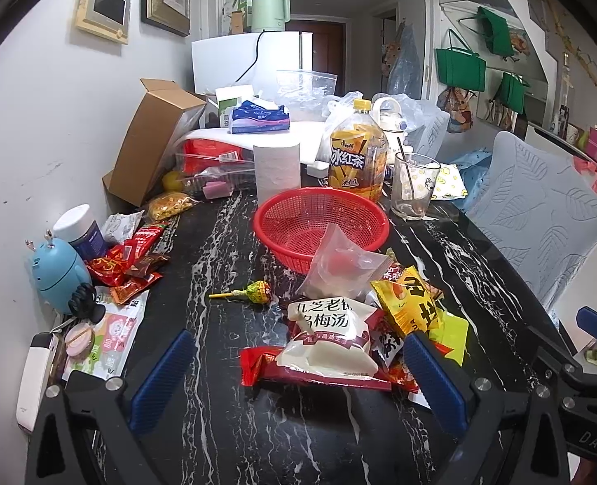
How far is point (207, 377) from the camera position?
21.2 cm

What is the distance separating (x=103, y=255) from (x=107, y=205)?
0.184 metres

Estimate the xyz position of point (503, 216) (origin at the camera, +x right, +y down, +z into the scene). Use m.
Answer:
(0.572, -0.084, 0.532)

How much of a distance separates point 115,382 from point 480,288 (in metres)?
0.410

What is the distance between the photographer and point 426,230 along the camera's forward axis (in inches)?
16.32

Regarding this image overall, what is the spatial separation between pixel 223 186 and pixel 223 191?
0.013 metres

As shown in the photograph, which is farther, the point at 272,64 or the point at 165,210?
the point at 272,64

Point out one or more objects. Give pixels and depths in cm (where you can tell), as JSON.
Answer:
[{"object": "black marble table", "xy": [256, 453], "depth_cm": 15.6}, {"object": "blue gadget", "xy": [56, 275]}, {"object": "white-and-red pouch", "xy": [330, 341], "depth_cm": 17.3}, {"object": "red basket", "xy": [322, 222]}]

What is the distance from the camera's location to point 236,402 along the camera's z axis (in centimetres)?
19.4

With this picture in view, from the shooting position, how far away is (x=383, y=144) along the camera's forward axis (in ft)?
1.290

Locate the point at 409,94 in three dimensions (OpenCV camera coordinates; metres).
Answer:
(0.952, -1.286, 1.757)

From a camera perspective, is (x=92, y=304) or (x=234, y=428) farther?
(x=92, y=304)

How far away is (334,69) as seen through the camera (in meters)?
3.172

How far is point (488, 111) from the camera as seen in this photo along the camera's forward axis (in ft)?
5.395

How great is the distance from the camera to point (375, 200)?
17.89 inches

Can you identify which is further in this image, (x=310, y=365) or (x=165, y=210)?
(x=165, y=210)

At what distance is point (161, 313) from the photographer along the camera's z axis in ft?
0.896

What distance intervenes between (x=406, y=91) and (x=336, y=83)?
6.673 feet
